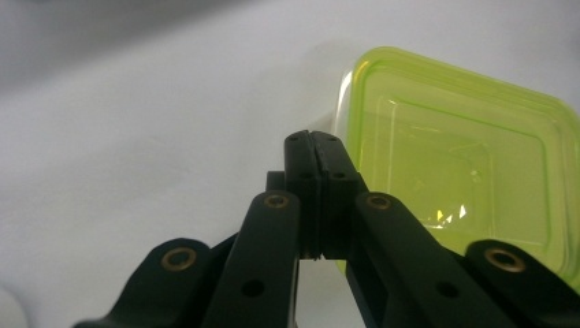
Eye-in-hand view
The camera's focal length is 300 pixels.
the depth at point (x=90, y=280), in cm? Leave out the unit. 13.6
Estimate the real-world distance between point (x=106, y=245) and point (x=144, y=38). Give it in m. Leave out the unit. 0.109
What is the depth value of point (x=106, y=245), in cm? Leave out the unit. 14.0
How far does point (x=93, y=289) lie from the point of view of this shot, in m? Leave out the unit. 0.135
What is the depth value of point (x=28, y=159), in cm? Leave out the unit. 13.7
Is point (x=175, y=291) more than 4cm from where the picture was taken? Yep
